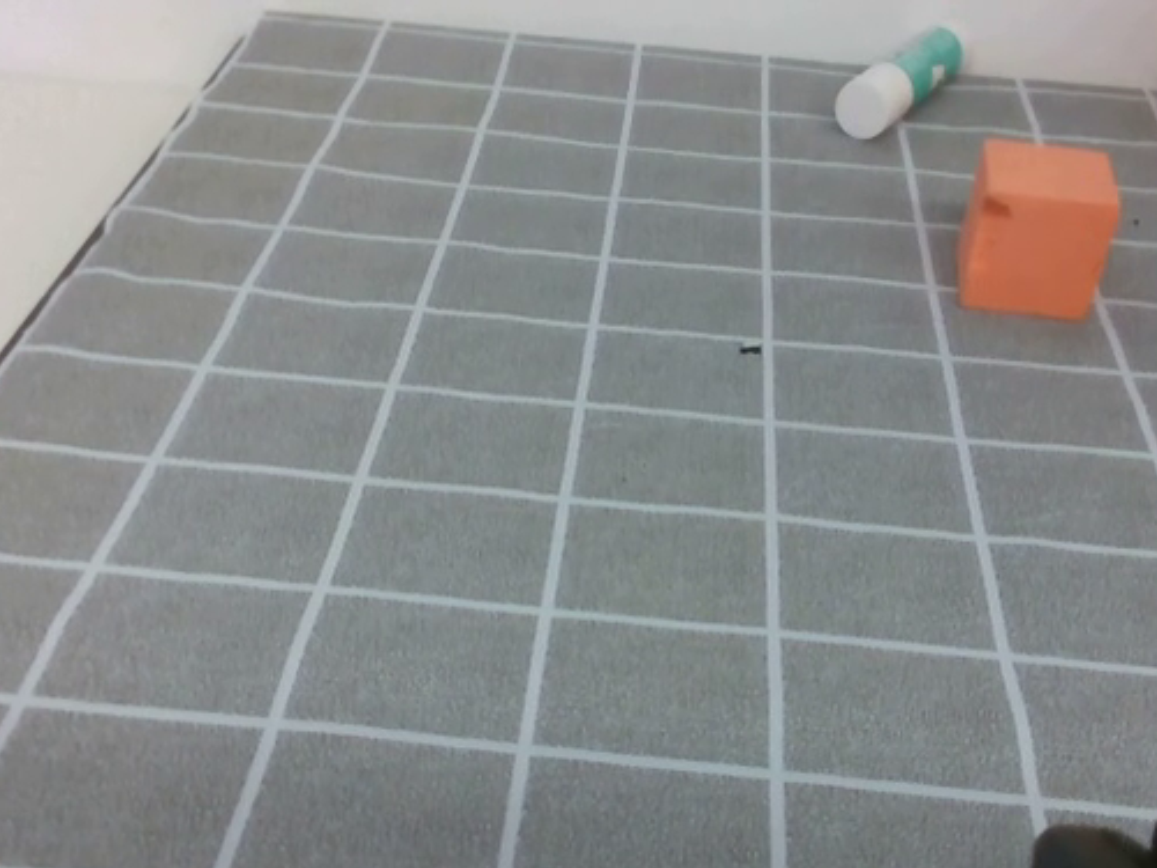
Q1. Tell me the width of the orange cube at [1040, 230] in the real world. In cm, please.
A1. Approx. 4.0 cm

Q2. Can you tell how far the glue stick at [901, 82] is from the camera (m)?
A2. Approx. 0.503 m

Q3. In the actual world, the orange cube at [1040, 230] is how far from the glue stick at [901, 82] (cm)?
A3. Approx. 13.2 cm

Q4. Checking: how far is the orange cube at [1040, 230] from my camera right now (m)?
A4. Approx. 0.398 m

